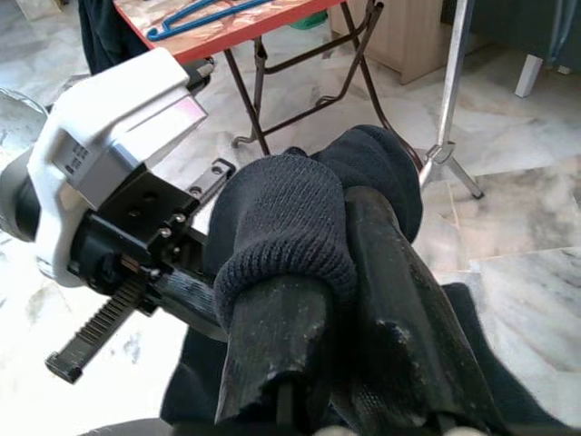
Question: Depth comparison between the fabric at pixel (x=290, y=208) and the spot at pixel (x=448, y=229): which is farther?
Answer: spot at pixel (x=448, y=229)

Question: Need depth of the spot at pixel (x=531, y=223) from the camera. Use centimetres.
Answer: 97.5

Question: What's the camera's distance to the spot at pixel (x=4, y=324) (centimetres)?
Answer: 114.1

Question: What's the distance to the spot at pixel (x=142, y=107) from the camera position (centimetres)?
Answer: 10.3

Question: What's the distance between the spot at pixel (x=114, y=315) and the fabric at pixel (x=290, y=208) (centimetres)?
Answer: 10.3

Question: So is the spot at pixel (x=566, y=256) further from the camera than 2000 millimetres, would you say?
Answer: No.

